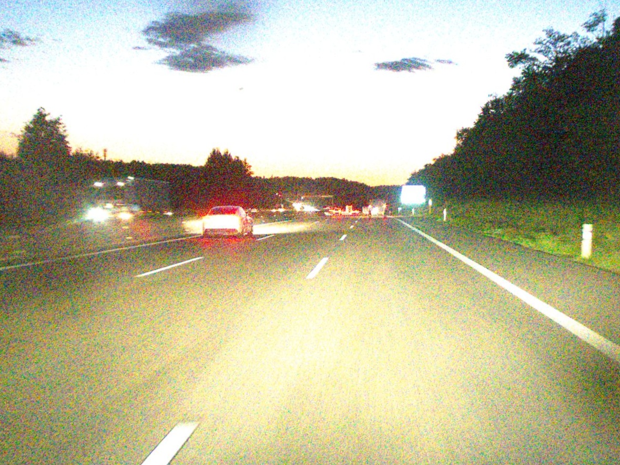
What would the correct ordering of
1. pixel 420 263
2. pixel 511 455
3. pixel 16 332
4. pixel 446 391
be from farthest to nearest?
pixel 420 263 → pixel 16 332 → pixel 446 391 → pixel 511 455

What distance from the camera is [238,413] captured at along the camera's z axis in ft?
20.8

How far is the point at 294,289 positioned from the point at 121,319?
445 cm

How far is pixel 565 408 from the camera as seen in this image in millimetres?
6383

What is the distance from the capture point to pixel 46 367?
8.09 meters

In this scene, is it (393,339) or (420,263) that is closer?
(393,339)

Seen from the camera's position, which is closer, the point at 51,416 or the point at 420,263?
the point at 51,416

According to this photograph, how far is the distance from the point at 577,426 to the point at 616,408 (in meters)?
0.76

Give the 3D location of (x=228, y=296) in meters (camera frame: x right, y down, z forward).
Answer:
(-1.32, 0.99, 14.10)

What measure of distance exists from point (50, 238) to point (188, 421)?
2150 centimetres

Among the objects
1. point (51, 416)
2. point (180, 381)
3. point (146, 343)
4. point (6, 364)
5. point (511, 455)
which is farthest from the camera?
point (146, 343)

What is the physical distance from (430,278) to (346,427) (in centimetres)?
1178

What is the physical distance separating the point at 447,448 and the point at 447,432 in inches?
13.2

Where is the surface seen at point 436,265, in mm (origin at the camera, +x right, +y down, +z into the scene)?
(3133, 780, 20852)

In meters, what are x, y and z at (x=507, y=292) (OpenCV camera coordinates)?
(3.47, 1.01, 14.77)

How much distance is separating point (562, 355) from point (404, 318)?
3.05 meters

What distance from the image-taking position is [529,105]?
243 feet

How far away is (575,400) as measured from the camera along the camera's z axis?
22.0 ft

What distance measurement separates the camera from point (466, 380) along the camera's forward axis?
290 inches

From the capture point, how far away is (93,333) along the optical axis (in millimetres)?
10176

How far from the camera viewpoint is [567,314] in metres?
11.9

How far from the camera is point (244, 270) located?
64.6ft

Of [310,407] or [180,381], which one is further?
[180,381]
